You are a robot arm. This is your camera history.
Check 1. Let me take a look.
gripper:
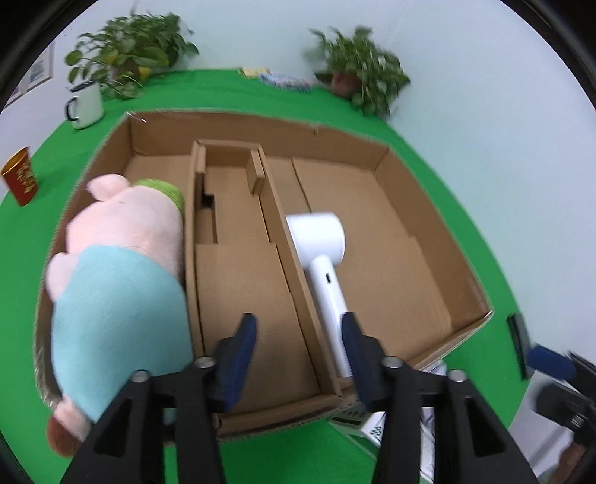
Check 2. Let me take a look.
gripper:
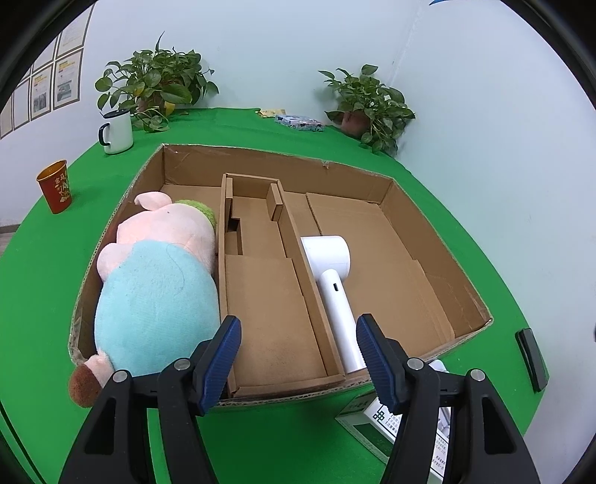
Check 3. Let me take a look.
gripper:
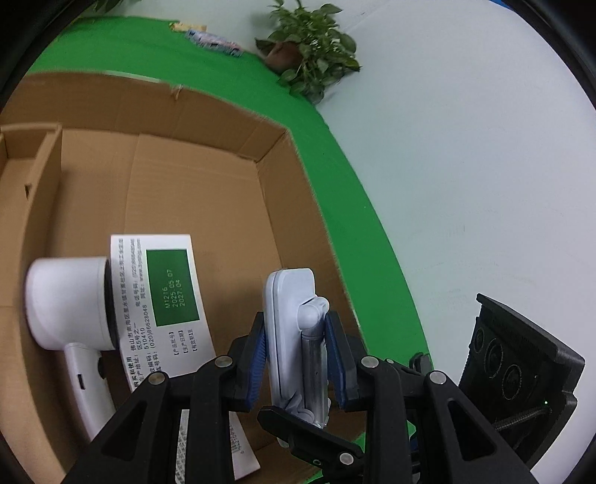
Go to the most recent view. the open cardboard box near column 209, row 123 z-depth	220 mm
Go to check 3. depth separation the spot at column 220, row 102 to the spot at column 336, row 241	189 mm
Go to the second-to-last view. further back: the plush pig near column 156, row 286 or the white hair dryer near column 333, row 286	The white hair dryer
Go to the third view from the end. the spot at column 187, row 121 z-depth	256 mm
